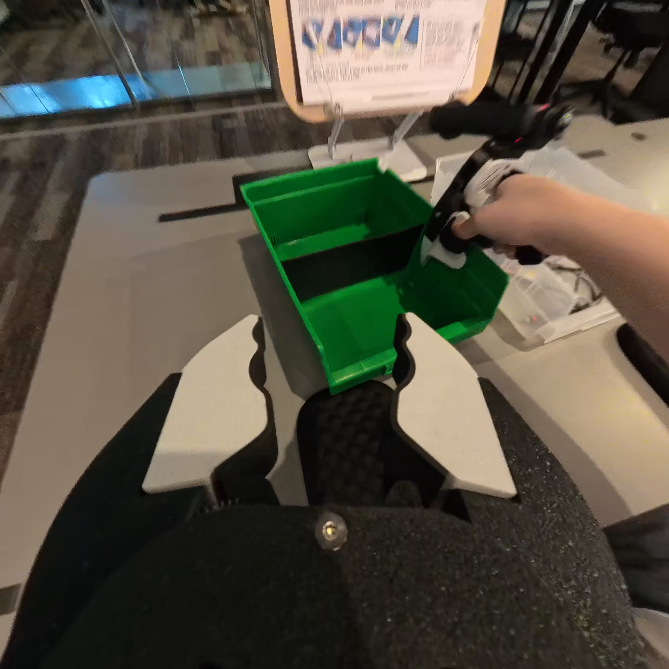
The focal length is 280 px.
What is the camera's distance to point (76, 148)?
2.000 meters

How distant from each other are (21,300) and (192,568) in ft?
6.266

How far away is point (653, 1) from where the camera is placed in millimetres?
1898

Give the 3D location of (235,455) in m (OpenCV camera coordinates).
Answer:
(-0.023, 0.028, 0.065)

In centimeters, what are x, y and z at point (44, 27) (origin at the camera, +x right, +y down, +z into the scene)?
(-357.2, -378.7, 345.6)

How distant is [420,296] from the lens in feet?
1.310

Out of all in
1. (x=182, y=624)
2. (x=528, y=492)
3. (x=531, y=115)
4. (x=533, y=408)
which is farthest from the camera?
(x=533, y=408)

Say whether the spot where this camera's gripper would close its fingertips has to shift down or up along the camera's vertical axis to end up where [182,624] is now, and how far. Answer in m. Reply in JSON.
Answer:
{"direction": "down", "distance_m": 0.049}

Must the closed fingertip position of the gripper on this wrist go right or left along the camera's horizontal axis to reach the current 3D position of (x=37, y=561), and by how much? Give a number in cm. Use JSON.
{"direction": "left", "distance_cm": 5.0}

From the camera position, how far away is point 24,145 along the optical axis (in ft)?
6.645

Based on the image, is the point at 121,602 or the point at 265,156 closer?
the point at 121,602

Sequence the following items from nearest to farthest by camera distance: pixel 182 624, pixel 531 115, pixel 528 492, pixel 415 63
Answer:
1. pixel 182 624
2. pixel 528 492
3. pixel 531 115
4. pixel 415 63

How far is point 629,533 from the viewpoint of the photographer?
0.370m

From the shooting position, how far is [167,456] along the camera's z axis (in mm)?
65

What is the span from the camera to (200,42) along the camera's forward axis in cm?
319.0

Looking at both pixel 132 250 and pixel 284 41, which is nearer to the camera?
pixel 284 41

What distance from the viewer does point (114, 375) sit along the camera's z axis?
347 millimetres

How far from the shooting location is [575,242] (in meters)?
0.217

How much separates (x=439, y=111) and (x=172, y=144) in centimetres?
243.5

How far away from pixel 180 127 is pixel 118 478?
113.78 inches

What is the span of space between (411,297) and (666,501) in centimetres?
33.8

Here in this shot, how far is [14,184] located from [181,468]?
9.192 ft

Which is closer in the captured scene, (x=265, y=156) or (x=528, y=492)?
(x=528, y=492)

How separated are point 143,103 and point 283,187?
2.998 metres

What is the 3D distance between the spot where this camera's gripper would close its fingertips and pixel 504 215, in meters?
0.208

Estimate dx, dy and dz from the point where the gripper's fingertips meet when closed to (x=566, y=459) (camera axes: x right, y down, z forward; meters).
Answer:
(0.254, 0.145, 0.162)

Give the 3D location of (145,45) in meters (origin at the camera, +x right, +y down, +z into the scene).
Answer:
(-2.106, -3.210, 3.121)
